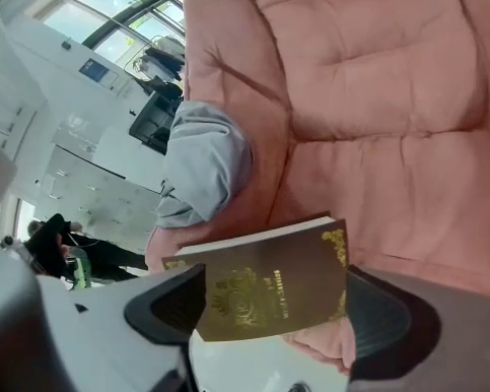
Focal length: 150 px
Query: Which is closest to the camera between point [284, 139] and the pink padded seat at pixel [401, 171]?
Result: pink padded seat at pixel [401, 171]
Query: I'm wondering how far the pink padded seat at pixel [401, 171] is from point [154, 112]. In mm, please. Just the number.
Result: 2960
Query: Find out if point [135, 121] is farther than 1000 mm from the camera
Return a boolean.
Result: True
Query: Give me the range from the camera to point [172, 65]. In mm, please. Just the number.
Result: 2101
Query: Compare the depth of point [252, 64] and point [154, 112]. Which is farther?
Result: point [154, 112]
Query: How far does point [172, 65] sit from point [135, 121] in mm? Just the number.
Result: 1254
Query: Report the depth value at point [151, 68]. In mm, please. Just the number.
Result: 1976
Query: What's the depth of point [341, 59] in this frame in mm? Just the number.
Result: 171
